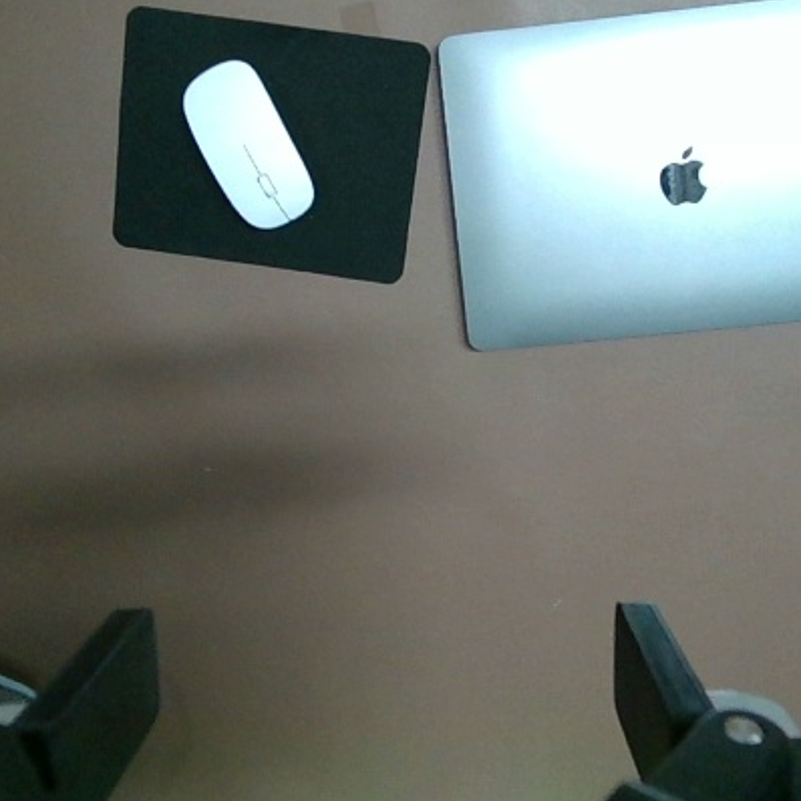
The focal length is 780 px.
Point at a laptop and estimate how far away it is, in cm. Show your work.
Location: (699, 168)
Edge pixels: (673, 13), (704, 329)
Span in the image = sqrt((704 - 673)**2 + (329 - 13)**2) = 318 px
Physical span ~ 21.0 cm
Distance = focal length * physical span / span in the image = 780 * 21.0 / 318 = 51.5 cm
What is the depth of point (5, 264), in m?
0.552
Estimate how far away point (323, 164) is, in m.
0.530
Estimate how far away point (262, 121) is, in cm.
50.7
